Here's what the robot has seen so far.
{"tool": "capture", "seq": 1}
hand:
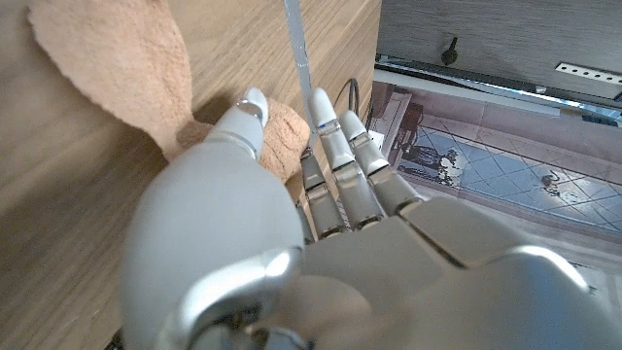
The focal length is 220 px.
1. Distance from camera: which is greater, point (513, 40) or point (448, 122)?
Point (513, 40).
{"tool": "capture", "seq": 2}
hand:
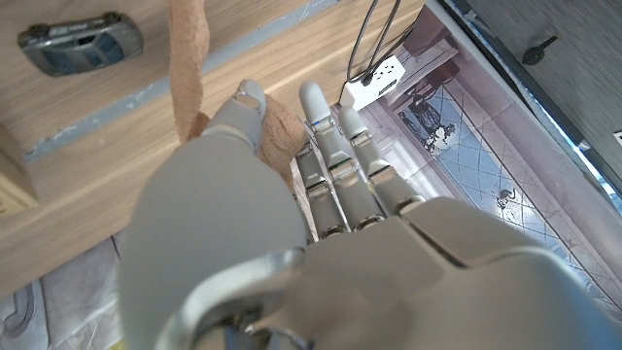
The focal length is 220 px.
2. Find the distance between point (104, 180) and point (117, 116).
0.128 metres.
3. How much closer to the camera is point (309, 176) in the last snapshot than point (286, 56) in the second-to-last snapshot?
0.048 metres.
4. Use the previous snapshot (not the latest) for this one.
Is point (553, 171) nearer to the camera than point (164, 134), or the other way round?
Point (164, 134).
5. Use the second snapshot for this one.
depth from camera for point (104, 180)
0.320 metres.
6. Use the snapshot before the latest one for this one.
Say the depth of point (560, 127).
0.474 metres.
